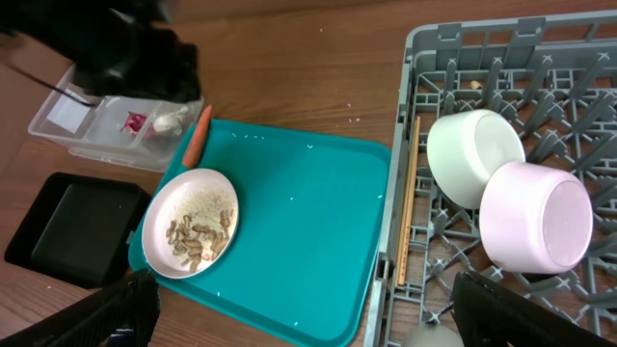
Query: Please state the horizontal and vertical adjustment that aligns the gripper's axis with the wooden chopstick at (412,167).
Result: right by 14.7 cm, down by 10.6 cm
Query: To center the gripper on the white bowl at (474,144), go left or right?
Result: right
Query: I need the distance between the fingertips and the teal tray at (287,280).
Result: 37.2 cm
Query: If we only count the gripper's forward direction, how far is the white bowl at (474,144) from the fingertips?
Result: 23.6 cm
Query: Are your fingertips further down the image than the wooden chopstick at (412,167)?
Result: yes
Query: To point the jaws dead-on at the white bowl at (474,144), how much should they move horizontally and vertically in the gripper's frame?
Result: right by 17.4 cm, down by 3.7 cm
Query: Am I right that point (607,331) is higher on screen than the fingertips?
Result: no
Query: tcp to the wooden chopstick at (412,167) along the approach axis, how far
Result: 33.3 cm
